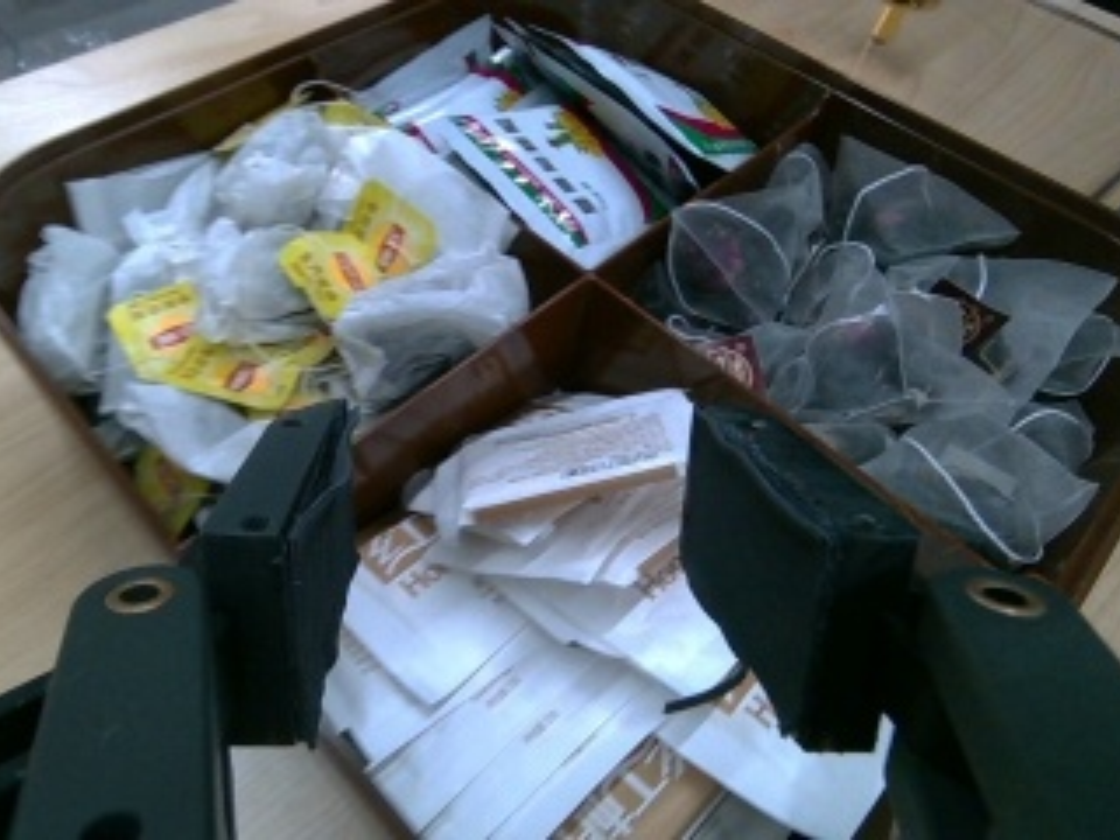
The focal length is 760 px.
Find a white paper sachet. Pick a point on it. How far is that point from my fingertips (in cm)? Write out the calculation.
Where the fingertips would meet: at (520, 470), depth: about 11.4 cm
White paper sachet: at (432, 621), depth: about 17.6 cm
Ahead = object depth - fingertip depth = 17.6 - 11.4 = 6.2 cm
Right of the fingertips: about -1.5 cm
Down from the fingertips: about 3.9 cm
Straight-line distance = sqrt(ahead^2 + right^2 + down^2) = sqrt(6.2^2 + (-1.5)^2 + 3.9^2) = 7.5 cm
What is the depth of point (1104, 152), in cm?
33.6
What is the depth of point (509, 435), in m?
0.199
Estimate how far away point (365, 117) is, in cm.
23.2
